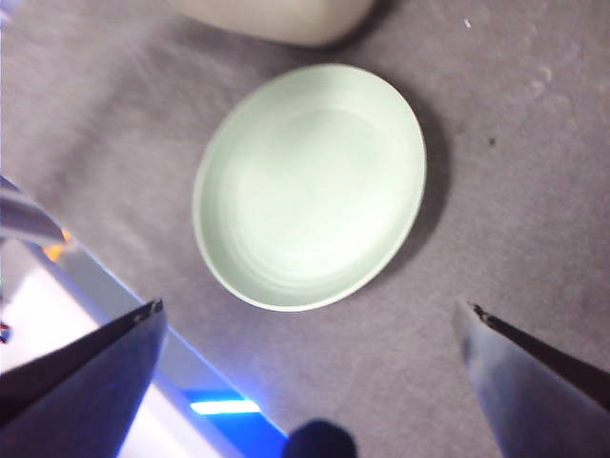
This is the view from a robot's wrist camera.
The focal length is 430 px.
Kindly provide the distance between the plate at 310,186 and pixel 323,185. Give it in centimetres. 1.2cm
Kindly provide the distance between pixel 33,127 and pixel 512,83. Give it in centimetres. 56.9cm
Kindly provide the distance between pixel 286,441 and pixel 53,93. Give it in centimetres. 52.0cm
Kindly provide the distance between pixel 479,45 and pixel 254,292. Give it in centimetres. 25.0cm
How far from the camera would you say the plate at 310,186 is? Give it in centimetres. 35.0cm
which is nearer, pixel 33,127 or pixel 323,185 pixel 323,185
